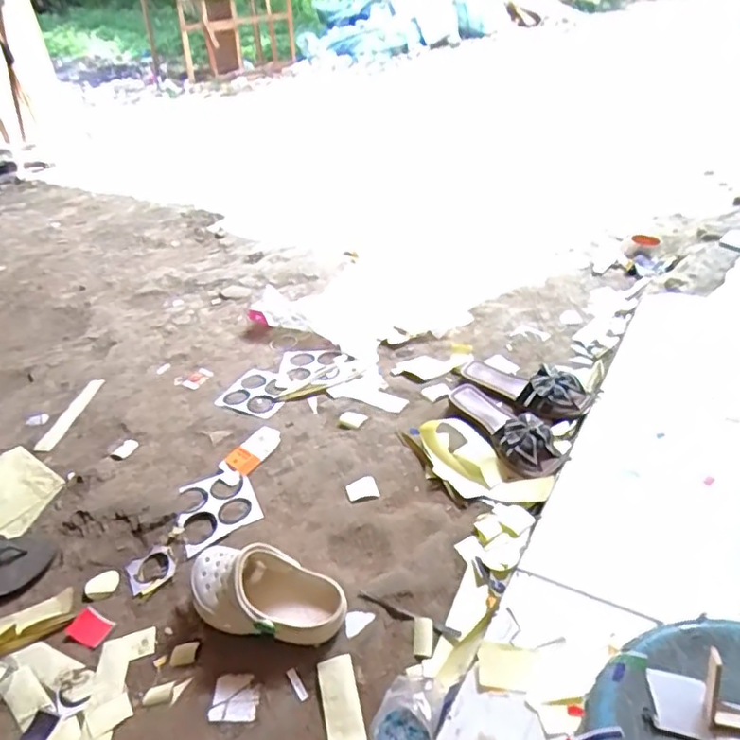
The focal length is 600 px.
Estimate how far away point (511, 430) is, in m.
1.04
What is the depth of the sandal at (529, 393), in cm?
115.0
